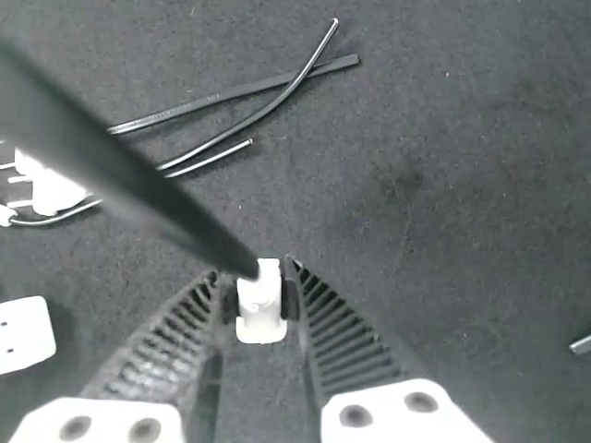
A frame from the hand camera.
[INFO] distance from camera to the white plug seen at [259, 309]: 0.118 m.
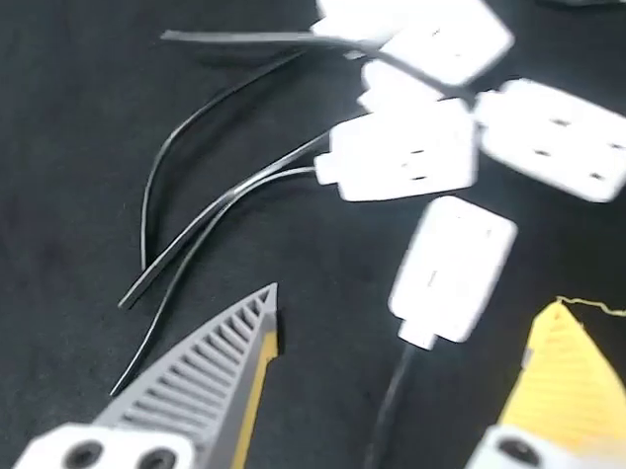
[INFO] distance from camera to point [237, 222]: 0.192 m.
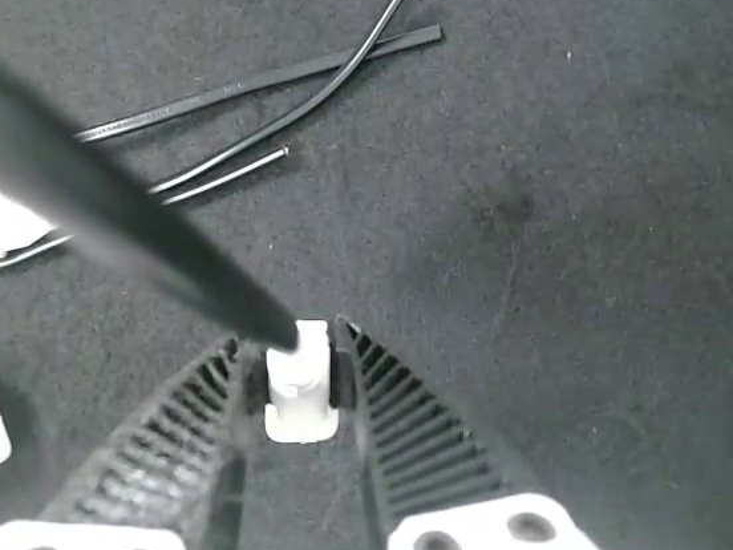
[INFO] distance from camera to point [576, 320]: 0.174 m.
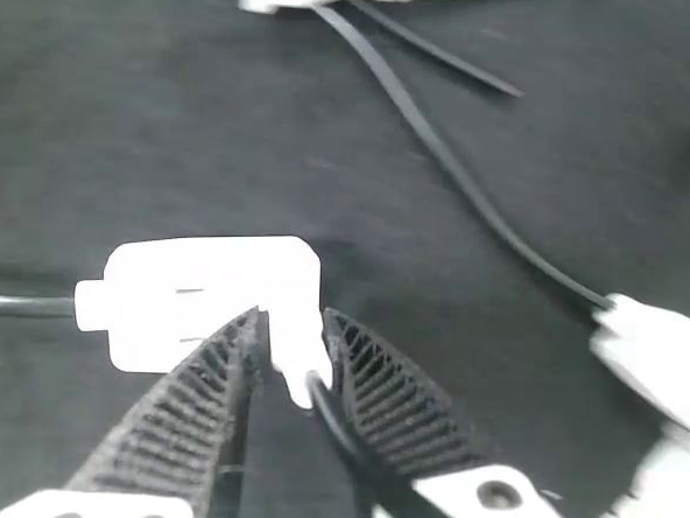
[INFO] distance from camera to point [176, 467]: 0.082 m.
